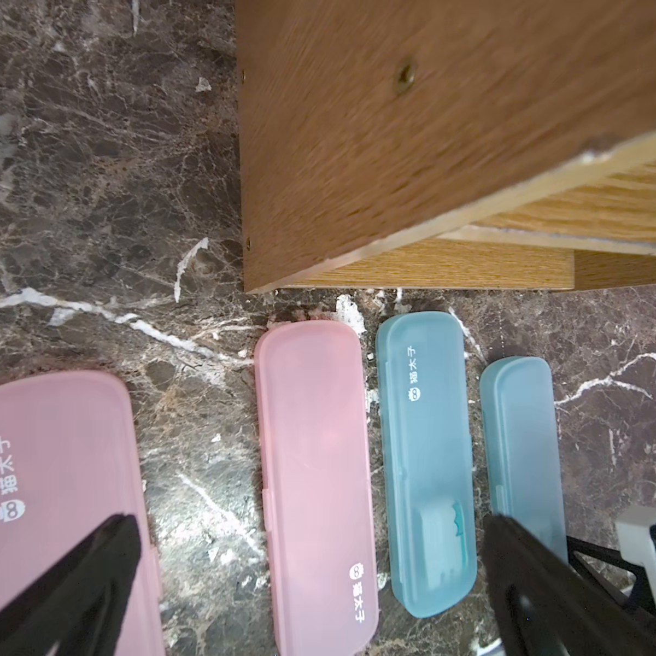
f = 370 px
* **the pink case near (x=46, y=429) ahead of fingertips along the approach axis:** 79 millimetres
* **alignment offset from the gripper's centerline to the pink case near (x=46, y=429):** left by 131 millimetres / down by 37 millimetres
